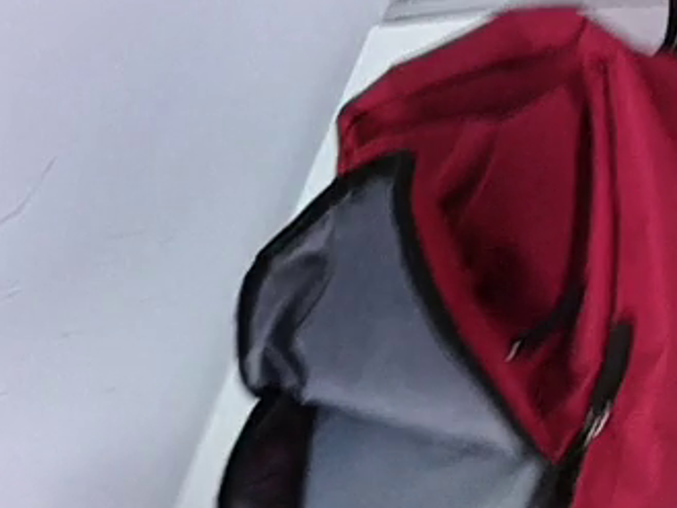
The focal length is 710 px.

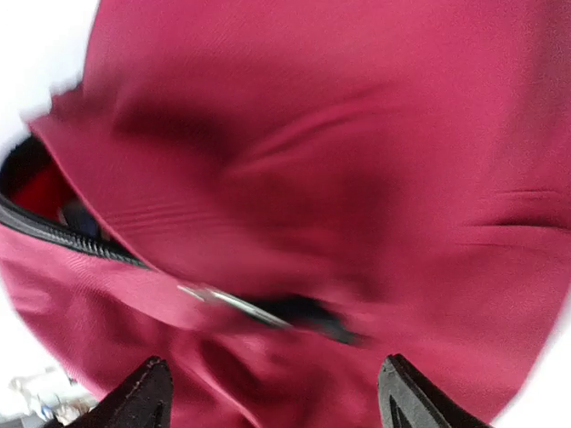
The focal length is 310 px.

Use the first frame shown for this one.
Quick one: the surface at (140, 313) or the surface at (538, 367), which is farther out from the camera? The surface at (140, 313).
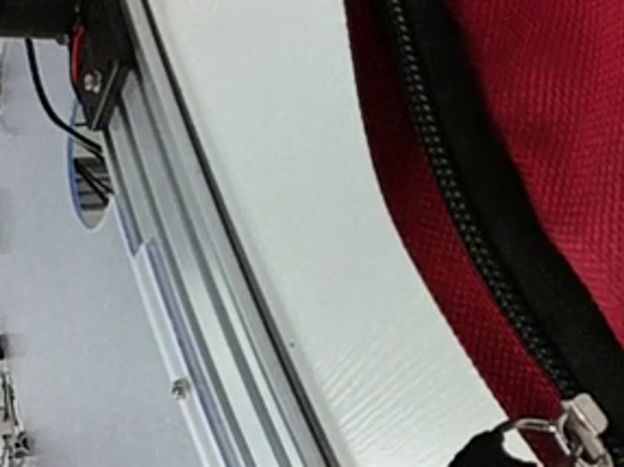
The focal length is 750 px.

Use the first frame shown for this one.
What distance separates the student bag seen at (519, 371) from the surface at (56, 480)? Around 60.9 cm.
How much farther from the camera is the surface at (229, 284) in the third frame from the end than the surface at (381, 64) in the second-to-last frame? 62.5 cm.
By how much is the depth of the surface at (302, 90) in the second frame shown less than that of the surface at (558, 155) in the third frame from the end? 19.8 cm.
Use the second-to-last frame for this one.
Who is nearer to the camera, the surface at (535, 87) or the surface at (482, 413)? The surface at (535, 87).
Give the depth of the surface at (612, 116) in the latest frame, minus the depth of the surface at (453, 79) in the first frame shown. -36.1 cm.
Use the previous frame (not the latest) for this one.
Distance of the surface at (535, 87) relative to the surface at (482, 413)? Around 17.5 cm.
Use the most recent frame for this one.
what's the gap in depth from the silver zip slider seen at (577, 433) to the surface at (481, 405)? Around 15.1 cm.
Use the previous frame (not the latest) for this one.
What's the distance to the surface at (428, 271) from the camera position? Around 15.1 cm.
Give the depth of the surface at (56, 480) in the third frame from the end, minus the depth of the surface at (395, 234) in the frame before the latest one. 57.1 cm.
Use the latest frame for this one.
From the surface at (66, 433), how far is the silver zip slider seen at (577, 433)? Around 59.6 cm.
